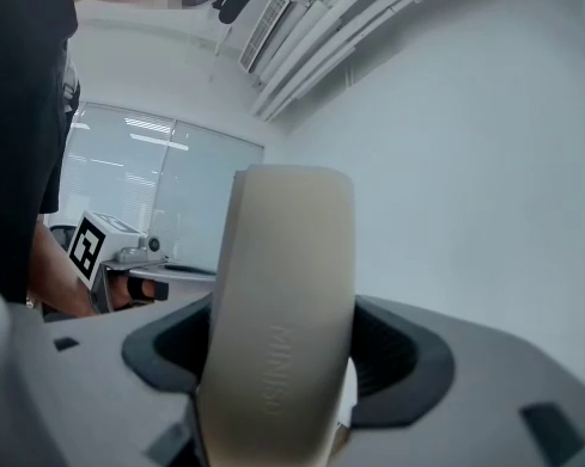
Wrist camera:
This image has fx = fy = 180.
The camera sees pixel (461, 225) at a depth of 66.1 cm.
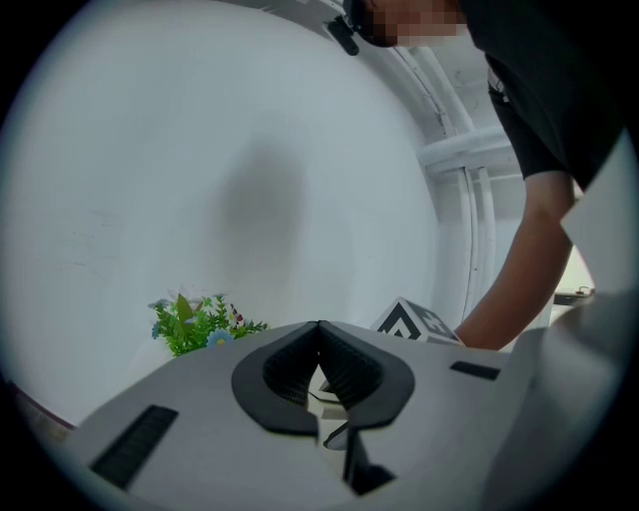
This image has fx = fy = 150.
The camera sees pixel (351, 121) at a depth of 59.3 cm.
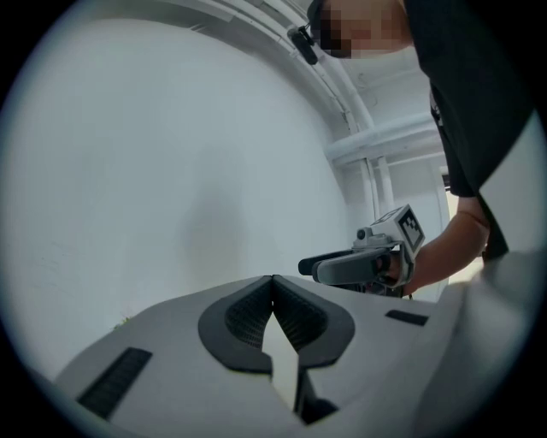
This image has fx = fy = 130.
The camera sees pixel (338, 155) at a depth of 120.4 cm.
